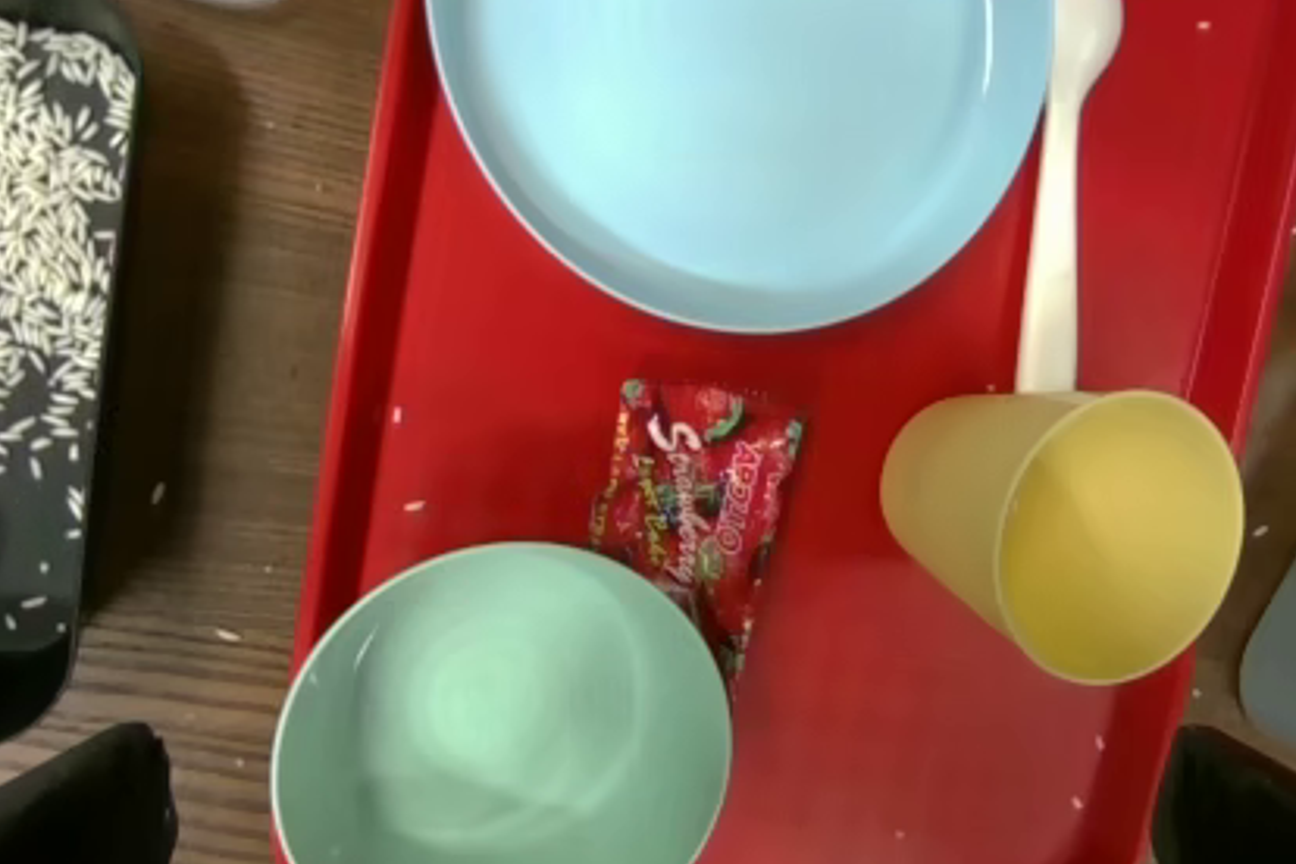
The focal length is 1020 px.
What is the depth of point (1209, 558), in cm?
27.3
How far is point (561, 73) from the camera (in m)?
0.289
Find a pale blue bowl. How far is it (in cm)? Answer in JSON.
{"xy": [743, 26], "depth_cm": 30.1}
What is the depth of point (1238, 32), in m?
0.347
